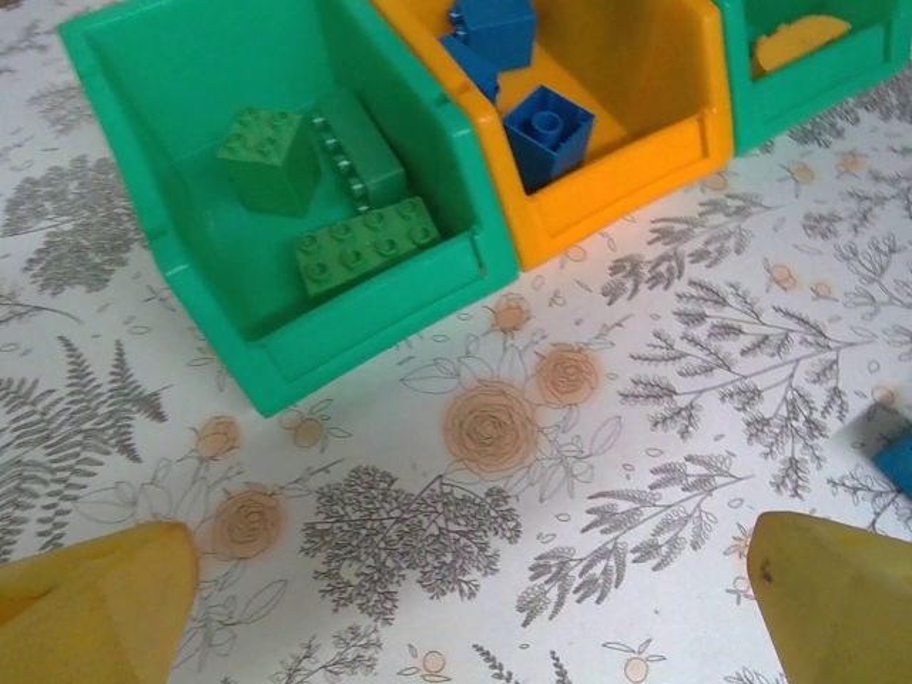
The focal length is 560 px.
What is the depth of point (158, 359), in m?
0.252
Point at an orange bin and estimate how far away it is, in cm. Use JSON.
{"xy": [641, 63], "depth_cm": 27.0}
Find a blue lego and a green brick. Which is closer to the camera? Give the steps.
Blue lego: pixel (495, 27), depth ≈ 29.8 cm
Green brick: pixel (267, 156), depth ≈ 24.8 cm
Depths: 24.8 < 29.8
Closer to the camera: green brick
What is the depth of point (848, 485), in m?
0.226
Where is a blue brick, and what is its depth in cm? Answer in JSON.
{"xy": [479, 64], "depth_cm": 28.0}
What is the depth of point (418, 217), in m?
0.256
